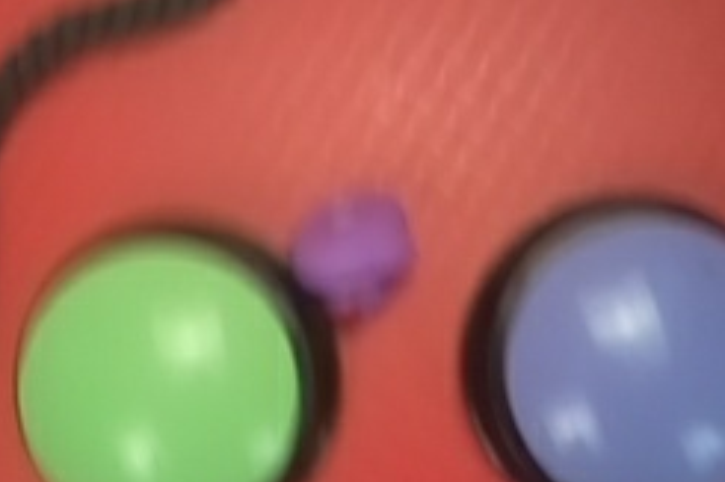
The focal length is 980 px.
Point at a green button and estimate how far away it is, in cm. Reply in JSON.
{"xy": [155, 377], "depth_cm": 23.7}
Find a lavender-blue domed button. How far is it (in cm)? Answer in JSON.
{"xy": [643, 341], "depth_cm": 23.8}
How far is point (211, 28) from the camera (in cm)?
27.2
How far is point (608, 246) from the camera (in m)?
0.242
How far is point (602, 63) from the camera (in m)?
0.269
